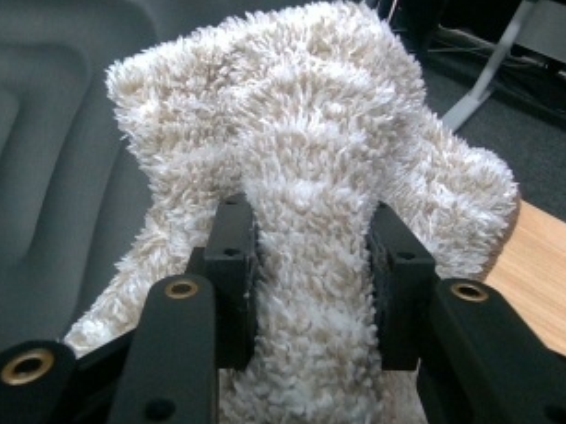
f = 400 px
How do point (555,148) and point (264,264) compare, which is closer to the camera? Format: JSON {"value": "point (264,264)"}
What distance is the fluffy cream cloth at (314,174) from the camera at (cm)? Format: JSON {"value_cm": 9.5}
Estimate the real-world distance between point (314,318) and the fluffy cream cloth at (314,174). Report lengths in cm. Format: JSON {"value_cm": 3.3}
